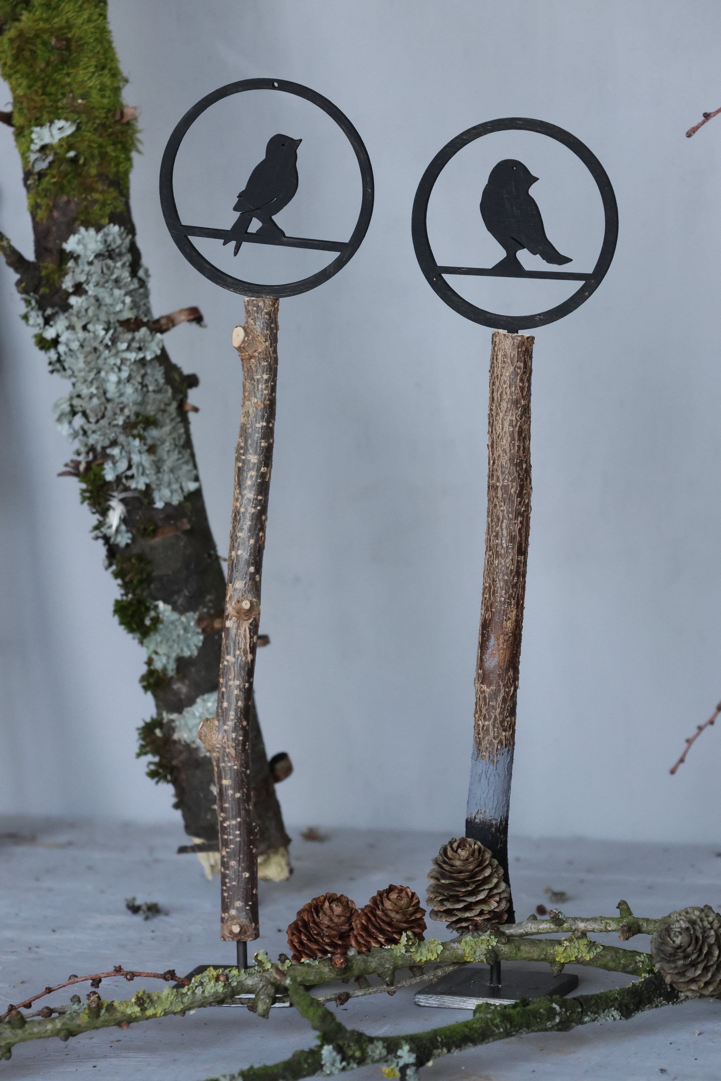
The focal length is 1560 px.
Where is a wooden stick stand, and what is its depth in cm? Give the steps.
Pixel: (501, 661)
Endpoints: (485, 1001), (512, 336)
Span in pixels = √((512 - 485)² + (1001 - 336)²) = 666 px
True span ≈ 22.2 cm
Distance from the camera = focal length · true span / span in pixels = 1560 · 22.2 / 666 = 52.0 cm
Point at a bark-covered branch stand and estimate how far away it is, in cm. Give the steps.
Pixel: (251, 462)
Endpoints: (238, 961), (270, 79)
Span in pixels = √((270 - 238)² + (961 - 79)²) = 883 px
True span ≈ 29.7 cm
Distance from the camera = focal length · true span / span in pixels = 1560 · 29.7 / 883 = 52.5 cm
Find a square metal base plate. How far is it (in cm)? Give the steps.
Pixel: (482, 990)
Endpoints: (413, 997), (577, 979)
Span in pixels = √((577 - 413)² + (997 - 979)²) = 165 px
True span ≈ 5.4 cm
Distance from the camera = focal length · true span / span in pixels = 1560 · 5.4 / 165 = 51.1 cm
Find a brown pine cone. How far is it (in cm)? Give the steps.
Pixel: (467, 885)
Endpoints: (455, 837), (477, 926)
Span in pixels = √((477 - 455)² + (926 - 837)²) = 92 px
True span ≈ 3.0 cm
Distance from the camera = focal length · true span / span in pixels = 1560 · 3.0 / 92 = 50.9 cm
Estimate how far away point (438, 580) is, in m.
0.696
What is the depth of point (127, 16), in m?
0.683
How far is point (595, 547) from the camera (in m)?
0.679
